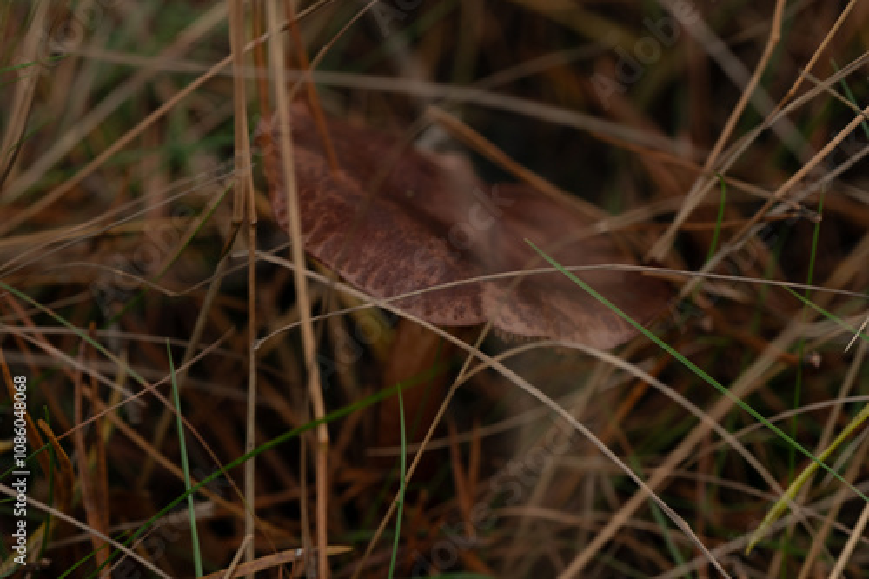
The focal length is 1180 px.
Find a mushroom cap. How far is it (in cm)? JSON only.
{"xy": [452, 239], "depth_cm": 26.3}
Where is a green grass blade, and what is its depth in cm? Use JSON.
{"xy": [185, 468], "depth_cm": 23.8}
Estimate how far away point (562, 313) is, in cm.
25.4
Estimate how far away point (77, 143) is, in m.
0.346
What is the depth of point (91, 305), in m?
0.321
